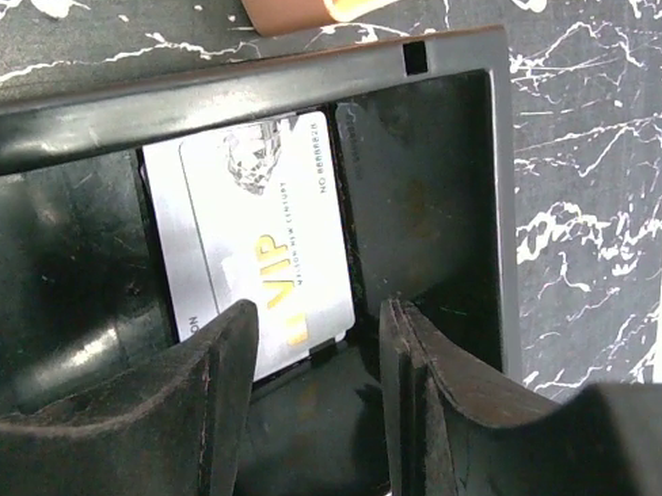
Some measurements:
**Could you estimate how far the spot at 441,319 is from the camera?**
About 0.177 meters.

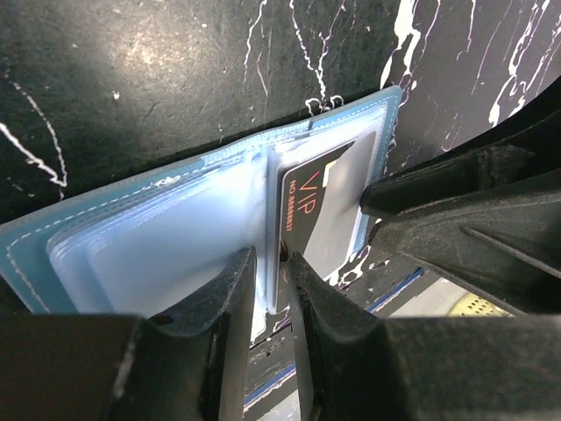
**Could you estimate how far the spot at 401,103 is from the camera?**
About 0.164 meters.

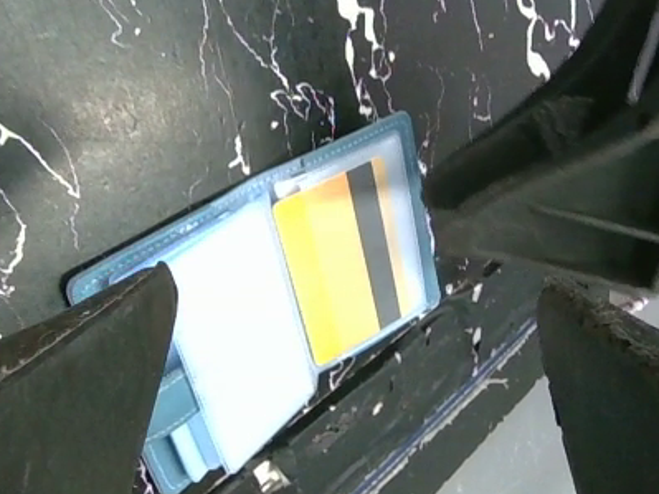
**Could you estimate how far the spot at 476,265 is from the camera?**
About 0.384 meters.

